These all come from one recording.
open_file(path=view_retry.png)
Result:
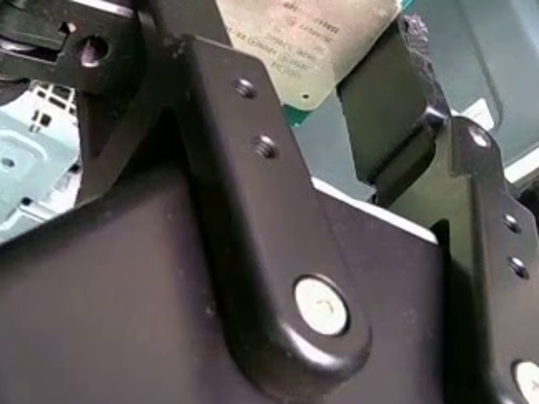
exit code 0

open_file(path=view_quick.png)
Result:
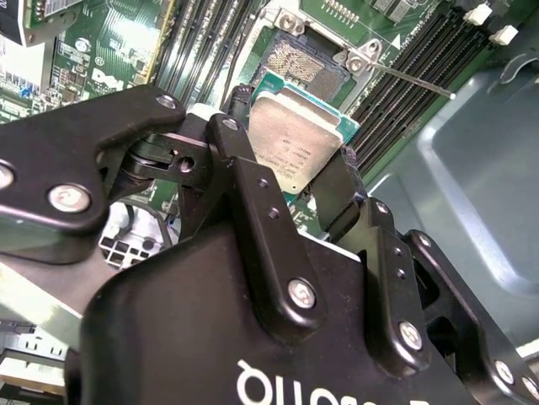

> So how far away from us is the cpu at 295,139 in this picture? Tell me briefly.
The cpu at 295,139 sits about 14.7 cm away.
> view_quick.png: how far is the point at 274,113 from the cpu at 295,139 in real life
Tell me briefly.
It's about 1.6 cm.
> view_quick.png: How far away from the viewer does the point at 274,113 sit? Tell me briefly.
13.8 cm or so.
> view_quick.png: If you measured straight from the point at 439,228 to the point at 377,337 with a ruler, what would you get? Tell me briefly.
About 13.1 cm, straight-line.
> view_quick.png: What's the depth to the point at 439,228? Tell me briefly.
I'd say 18.2 cm.
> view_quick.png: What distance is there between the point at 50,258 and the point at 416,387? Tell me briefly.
8.0 cm or so.
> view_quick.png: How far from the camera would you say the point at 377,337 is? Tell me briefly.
The depth is 7.3 cm.
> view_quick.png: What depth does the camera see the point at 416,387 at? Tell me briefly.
About 7.3 cm from the camera.
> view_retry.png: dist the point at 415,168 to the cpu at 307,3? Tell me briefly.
Approximately 4.4 cm.
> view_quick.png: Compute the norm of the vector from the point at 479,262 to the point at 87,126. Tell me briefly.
Estimated: 16.7 cm.
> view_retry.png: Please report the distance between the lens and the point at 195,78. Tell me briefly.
Depth: 8.7 cm.
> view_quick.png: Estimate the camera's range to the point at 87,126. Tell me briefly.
I'd say 7.8 cm.
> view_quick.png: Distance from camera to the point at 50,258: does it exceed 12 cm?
no
